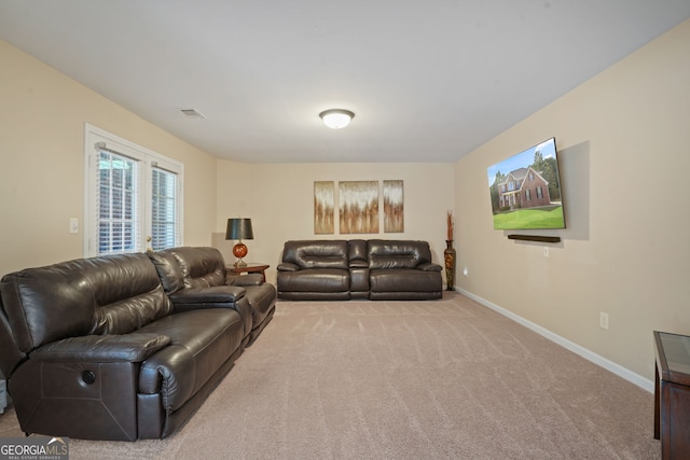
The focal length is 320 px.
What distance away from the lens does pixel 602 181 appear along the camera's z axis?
2.59 m

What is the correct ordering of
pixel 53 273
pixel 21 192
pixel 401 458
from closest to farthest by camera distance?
pixel 401 458 → pixel 53 273 → pixel 21 192

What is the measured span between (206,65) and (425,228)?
4611 millimetres

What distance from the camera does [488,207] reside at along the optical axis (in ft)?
15.1

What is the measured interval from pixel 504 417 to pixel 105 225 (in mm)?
3649

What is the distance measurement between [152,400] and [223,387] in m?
0.69

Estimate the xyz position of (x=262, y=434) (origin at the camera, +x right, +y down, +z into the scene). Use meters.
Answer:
(-0.46, 1.14, 1.77)

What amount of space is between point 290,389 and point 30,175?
8.03 ft

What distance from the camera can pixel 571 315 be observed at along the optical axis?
2.95 metres

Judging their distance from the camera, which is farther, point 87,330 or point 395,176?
point 395,176

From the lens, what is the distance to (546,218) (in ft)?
10.2

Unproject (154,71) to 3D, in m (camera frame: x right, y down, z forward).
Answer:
(-1.51, -1.26, 2.53)

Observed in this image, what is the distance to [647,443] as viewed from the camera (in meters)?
1.68

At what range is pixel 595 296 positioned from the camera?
268 centimetres

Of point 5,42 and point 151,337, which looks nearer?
point 151,337

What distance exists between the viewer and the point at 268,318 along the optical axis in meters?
3.88

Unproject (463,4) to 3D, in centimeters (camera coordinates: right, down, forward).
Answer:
(66, -126, 178)

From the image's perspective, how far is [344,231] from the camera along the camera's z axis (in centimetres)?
605

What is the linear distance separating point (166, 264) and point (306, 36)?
2.32 metres

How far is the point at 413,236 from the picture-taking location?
605 cm

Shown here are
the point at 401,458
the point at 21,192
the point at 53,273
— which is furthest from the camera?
the point at 21,192

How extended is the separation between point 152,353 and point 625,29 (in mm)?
3457

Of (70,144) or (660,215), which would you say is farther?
(70,144)
